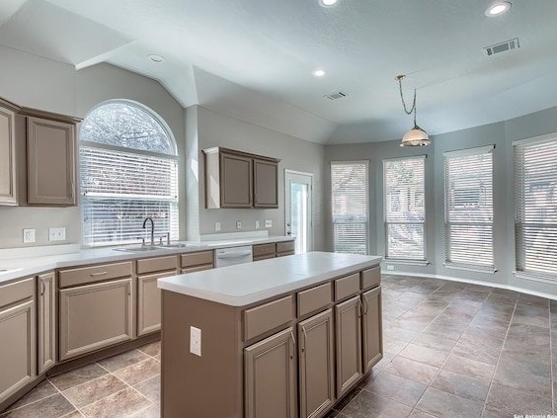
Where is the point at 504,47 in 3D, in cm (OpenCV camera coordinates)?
(243, -173, 335)

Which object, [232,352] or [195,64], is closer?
[232,352]

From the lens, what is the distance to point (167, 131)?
4333 millimetres

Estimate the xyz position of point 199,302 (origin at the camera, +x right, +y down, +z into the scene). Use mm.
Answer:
(-401, 480, 1617)

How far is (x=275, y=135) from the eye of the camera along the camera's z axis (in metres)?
5.65

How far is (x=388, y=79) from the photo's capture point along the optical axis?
13.6 feet

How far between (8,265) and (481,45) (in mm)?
4817

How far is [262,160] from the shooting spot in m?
4.91

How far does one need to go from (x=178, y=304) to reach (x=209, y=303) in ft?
0.87

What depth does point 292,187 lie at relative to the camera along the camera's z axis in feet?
19.9

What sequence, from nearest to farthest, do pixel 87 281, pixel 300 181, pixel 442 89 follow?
pixel 87 281, pixel 442 89, pixel 300 181

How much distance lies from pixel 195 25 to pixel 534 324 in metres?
4.86

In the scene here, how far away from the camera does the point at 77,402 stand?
2253 millimetres

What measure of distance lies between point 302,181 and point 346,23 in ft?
11.7

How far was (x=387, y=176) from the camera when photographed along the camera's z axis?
649 cm

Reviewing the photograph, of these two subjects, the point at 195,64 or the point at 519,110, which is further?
the point at 519,110

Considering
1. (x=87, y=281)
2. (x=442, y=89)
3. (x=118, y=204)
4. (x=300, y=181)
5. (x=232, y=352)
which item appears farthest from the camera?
(x=300, y=181)

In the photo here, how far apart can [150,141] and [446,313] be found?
4437 millimetres

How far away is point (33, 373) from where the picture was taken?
2348 millimetres

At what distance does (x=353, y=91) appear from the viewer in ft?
15.1

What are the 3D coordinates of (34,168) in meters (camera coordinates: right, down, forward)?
(-2.15, -0.36, 2.80)

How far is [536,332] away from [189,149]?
186 inches

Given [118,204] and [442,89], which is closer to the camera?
[118,204]
